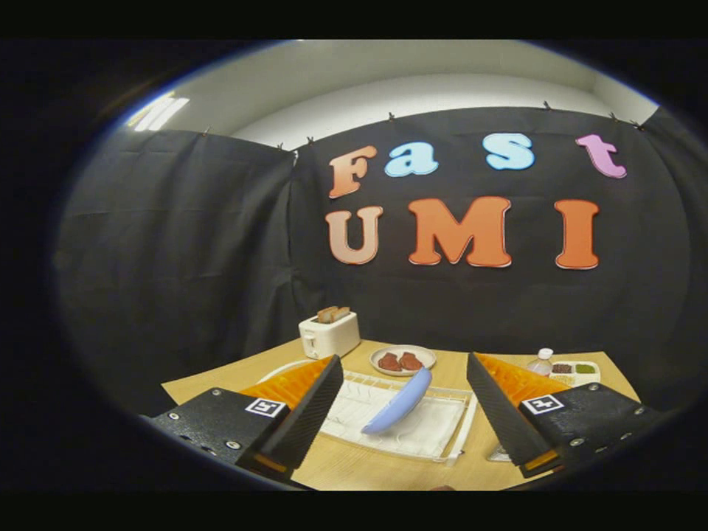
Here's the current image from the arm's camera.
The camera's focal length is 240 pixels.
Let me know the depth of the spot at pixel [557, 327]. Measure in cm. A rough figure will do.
52
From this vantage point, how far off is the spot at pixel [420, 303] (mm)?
802
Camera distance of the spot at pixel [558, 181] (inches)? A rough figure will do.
19
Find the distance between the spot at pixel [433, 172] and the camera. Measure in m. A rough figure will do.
0.74
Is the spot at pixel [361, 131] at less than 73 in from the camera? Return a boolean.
true
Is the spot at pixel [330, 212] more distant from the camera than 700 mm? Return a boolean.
true
